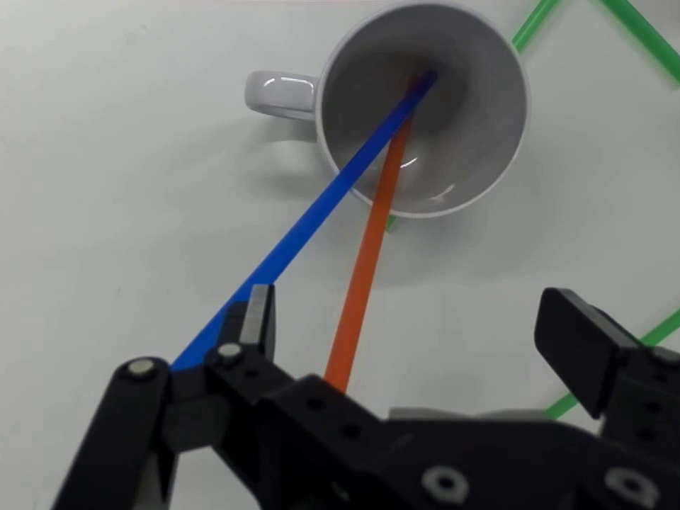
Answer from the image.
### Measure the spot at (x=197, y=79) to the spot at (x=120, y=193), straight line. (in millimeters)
85

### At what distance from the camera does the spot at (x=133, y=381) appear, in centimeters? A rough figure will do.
10

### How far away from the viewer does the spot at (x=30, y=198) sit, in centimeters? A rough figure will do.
29

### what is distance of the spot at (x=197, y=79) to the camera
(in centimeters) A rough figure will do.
29

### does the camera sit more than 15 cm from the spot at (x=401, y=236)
Yes

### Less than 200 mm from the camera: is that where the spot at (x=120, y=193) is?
No

